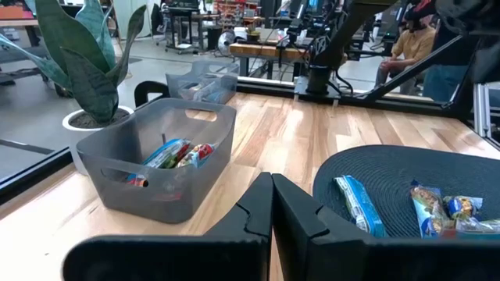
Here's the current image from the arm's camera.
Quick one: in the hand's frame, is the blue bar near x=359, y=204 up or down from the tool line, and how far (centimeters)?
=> down: 11.7
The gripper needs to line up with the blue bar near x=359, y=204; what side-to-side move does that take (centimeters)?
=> right: 11.7
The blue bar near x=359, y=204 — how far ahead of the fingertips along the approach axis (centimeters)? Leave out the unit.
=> 16.1
